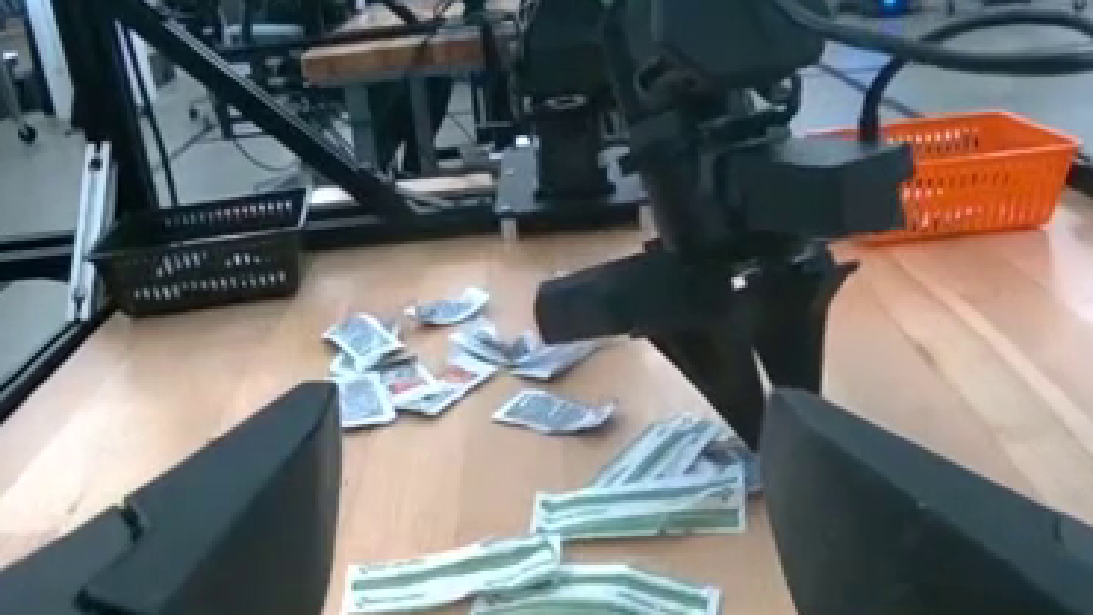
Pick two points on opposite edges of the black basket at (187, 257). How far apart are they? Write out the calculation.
Physical span ≈ 14.5 cm
Edge pixels: (97, 271), (301, 241)
Span in pixels = sqrt((301 - 97)^2 + (271 - 241)^2) = 206 px
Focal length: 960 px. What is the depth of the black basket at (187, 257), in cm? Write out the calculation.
Distance = focal length * physical span / span in pixels = 960 * 14.5 / 206 = 67.6 cm
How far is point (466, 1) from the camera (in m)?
2.051
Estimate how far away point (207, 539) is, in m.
0.069
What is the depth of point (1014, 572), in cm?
6.5
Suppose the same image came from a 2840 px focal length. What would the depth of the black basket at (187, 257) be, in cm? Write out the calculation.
Distance = focal length * physical span / span in pixels = 2840 * 14.5 / 206 = 199.9 cm
